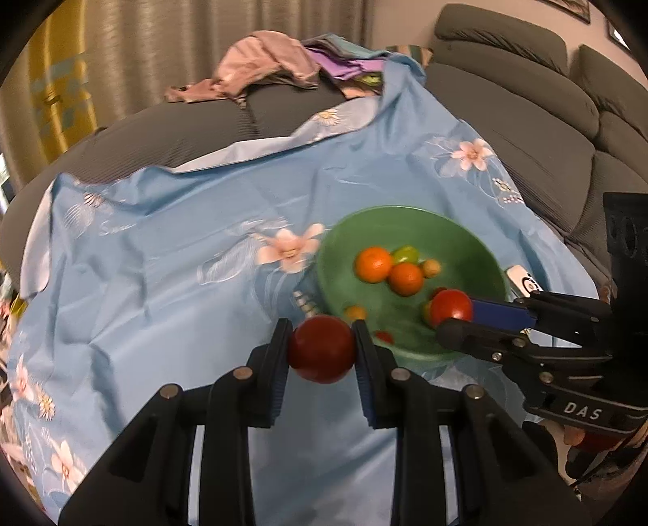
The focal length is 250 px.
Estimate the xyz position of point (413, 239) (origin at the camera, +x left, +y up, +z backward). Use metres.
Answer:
(-0.120, 0.034, -0.322)

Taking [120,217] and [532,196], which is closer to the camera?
[120,217]

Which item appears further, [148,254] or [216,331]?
[148,254]

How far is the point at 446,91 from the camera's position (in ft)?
1.905

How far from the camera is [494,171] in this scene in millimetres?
478

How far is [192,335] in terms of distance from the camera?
0.255 meters

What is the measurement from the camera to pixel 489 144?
1.708 ft

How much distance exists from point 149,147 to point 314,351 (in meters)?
0.536

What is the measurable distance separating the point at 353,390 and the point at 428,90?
83.8 cm

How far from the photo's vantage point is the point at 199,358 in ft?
0.782

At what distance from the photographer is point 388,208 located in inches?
11.82

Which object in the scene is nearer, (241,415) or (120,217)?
(241,415)

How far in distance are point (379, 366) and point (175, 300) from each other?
273 millimetres

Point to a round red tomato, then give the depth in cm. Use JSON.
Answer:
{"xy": [322, 349], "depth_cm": 9.8}

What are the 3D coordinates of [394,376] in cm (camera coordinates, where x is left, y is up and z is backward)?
(-2.3, -3.7, -7.5)

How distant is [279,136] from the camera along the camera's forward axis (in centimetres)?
52.9

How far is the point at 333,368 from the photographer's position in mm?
97

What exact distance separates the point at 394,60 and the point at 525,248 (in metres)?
0.593
